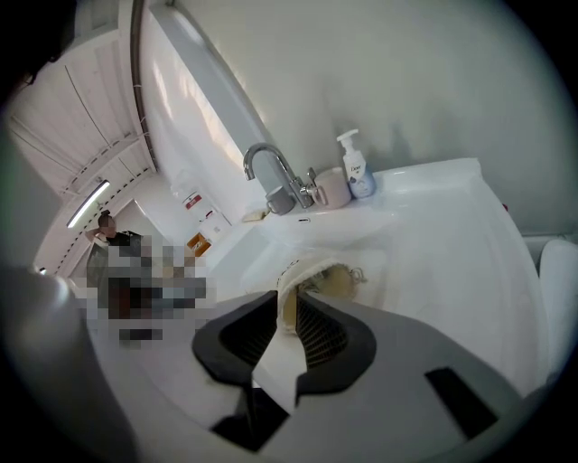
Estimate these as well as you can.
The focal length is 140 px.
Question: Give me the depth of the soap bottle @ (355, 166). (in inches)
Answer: The camera is 11.5 in from the soap bottle @ (355, 166).

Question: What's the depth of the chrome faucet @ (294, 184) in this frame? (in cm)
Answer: I'd say 44.2 cm.

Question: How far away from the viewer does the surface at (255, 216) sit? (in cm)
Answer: 70.9 cm, roughly.

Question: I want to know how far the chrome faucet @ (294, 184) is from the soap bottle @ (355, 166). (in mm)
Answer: approx 204 mm

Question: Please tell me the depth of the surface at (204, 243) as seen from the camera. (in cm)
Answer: Approximately 235.8 cm.

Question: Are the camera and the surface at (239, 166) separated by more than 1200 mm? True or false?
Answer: False

